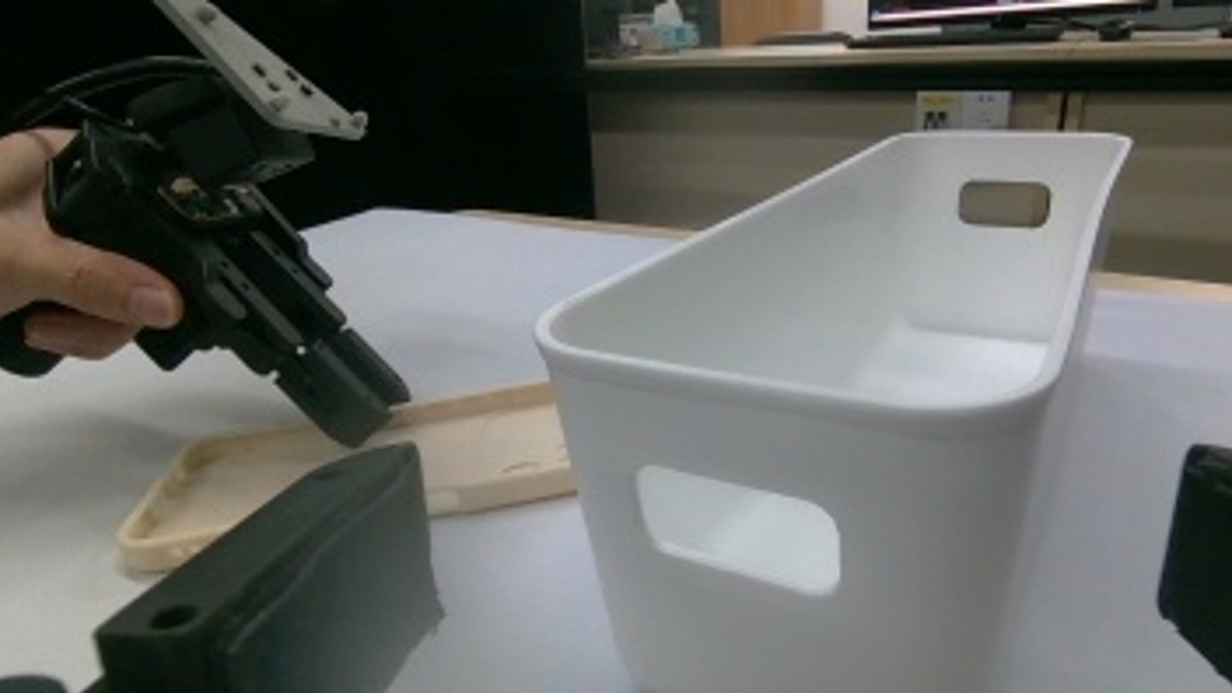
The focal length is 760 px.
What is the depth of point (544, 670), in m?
0.200
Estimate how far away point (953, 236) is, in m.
0.360
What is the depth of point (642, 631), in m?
0.173
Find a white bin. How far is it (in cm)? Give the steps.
Position in the image: (743, 428)
Endpoints: (535, 337), (1030, 465)
Size in the image = √((1030 - 535)² + (465 - 337)²) = 511 px
Real size ≈ 8.9 cm
Distance from the camera = focal length × real size / size in the image = 760 × 8.9 / 511 = 13.2 cm
